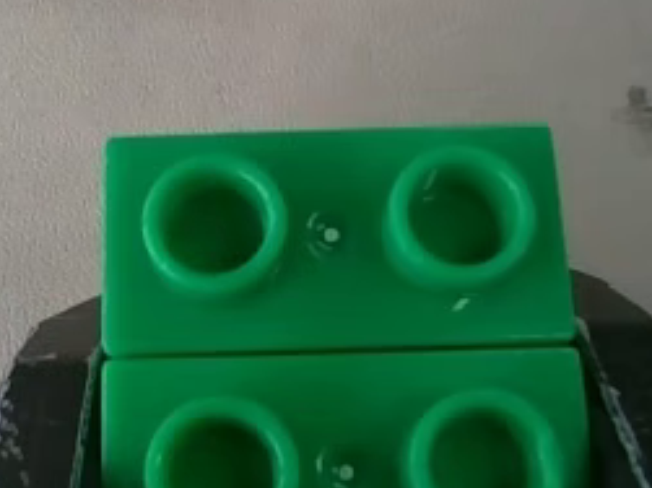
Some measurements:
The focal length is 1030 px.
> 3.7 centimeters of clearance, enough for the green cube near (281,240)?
yes
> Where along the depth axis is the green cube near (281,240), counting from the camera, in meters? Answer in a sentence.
The green cube near (281,240) has a depth from the camera of 0.074 meters.
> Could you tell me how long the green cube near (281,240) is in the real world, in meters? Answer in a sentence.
At its longest, the green cube near (281,240) measures roughly 0.034 meters.
